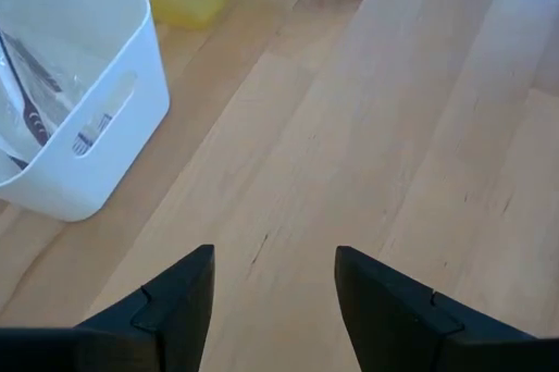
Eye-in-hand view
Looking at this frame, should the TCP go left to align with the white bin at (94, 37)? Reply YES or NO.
YES
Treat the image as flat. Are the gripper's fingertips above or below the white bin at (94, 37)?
below
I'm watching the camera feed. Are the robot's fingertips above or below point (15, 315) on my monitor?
above
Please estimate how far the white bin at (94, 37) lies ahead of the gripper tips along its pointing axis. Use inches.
7.0 inches
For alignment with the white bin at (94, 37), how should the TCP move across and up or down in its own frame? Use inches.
4.6 inches to the left / 3.1 inches up
